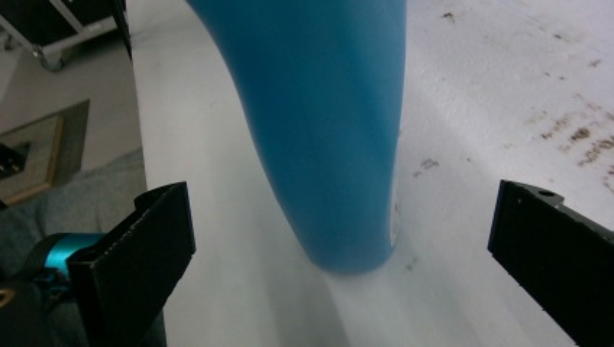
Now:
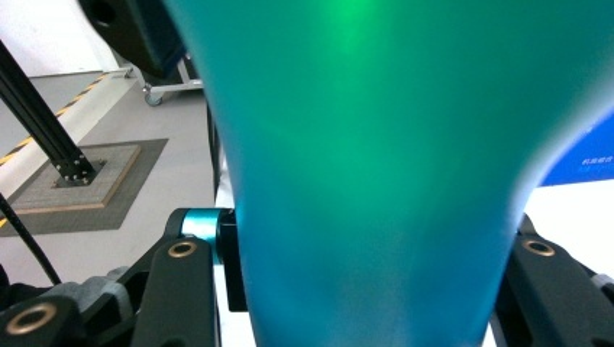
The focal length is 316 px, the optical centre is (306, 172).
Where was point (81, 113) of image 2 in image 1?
out of view
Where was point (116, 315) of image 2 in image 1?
on the gripper
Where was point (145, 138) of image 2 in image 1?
[63, 106]
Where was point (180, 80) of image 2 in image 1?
[73, 29]
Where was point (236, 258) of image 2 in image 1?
on the gripper
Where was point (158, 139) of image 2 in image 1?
[78, 103]
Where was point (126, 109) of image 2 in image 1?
[25, 82]
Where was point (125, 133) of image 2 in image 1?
[37, 108]
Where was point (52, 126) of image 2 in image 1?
out of view
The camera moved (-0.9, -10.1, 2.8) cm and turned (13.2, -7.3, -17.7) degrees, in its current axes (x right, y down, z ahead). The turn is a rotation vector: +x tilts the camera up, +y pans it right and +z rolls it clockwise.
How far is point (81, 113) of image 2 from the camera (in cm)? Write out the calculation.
In image 1: out of view, so can't triangulate
Depth by eye ≈ 246.9 cm
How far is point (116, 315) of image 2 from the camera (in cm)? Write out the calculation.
In image 1: it moves with the camera, so can't triangulate
Depth by eye ≈ 6.7 cm
